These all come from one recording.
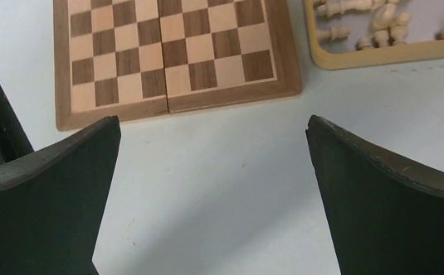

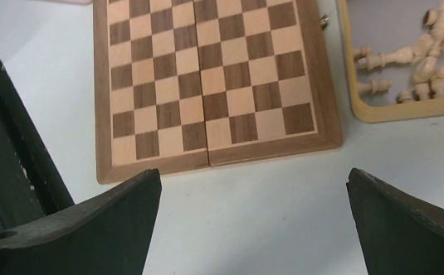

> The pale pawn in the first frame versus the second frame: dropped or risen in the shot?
risen
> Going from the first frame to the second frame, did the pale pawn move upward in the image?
no
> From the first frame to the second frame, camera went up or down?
up
